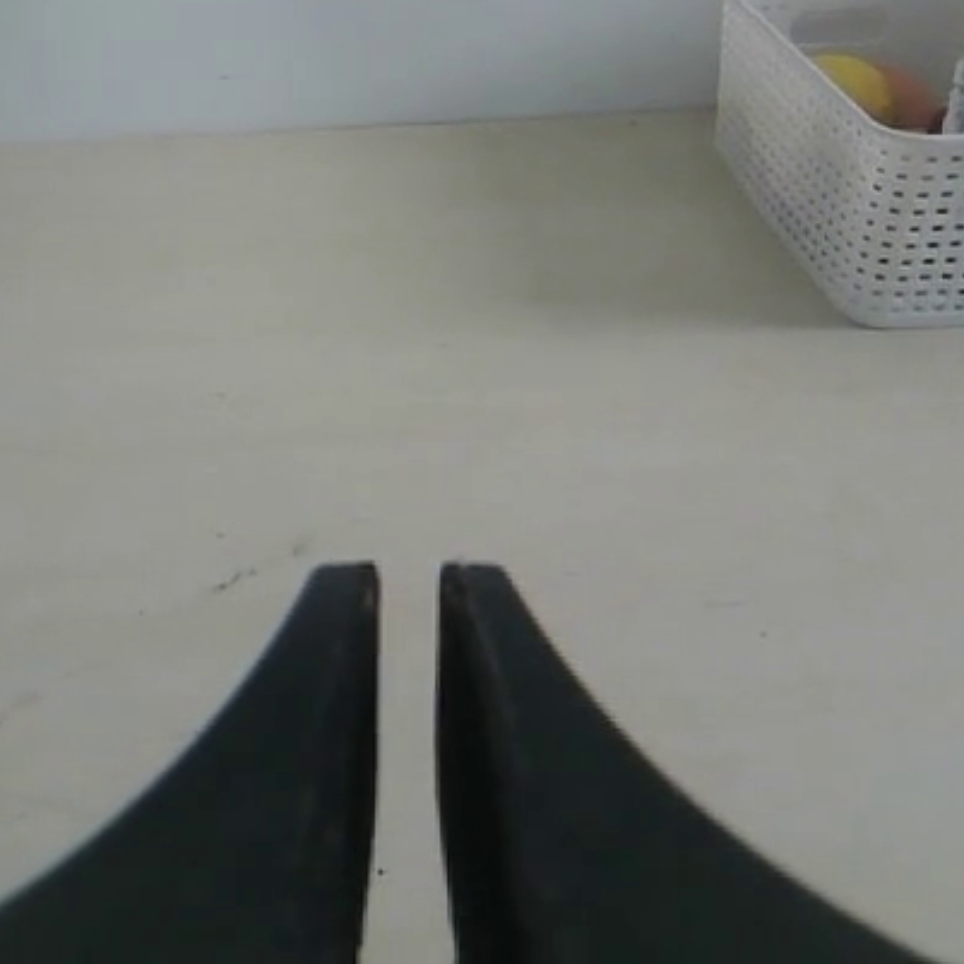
the basket seen at (938, 219) forward separation from the jaw tips along the gripper's axis	34.9cm
the basket seen at (938, 219) L/R of the fingertips	right
